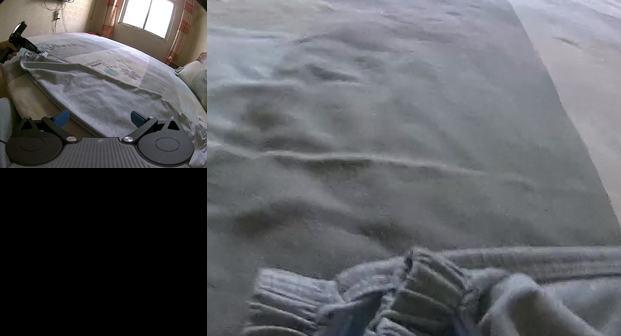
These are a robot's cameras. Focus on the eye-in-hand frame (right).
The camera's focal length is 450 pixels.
Prompt: I'm checking: the point at (421, 3) further than 120 cm from the camera? Write 1 for yes and 0 for no.
Response: 0

Prompt: What's the length of the vector from the point at (589, 138) to the patchwork cover seen at (349, 84)? In centimetres, please. Round it. Reply in plain English.
Response: Going straight from the point at (589, 138) to the patchwork cover seen at (349, 84) covers 18 cm.

Prompt: Need depth of the point at (301, 192) from the camera. In centimetres, please. Round it. Reply in plain English.
Response: Relative to the camera, the point at (301, 192) sits at a depth of 22 cm.

Prompt: the depth at the patchwork cover seen at (349, 84)? In centimetres, please. Round it. Reply in plain English.
Response: The estimated depth of the patchwork cover seen at (349, 84) from the camera is 32 cm.

